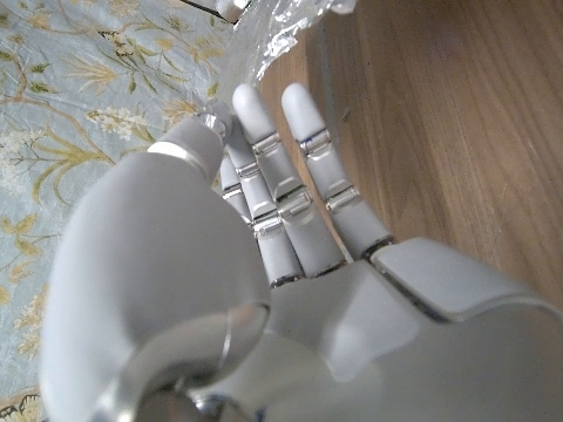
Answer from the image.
camera depth of point 33,328 (centimetres) = 29.9
viewer distance to point 412,162 (centimetres) = 30.1
more remote of point 8,111 and point 469,39 = point 8,111
closer: point 35,196 or point 456,69 = point 456,69
estimated 3D distance, point 456,69 to point 8,111 (centimetres) = 62.6
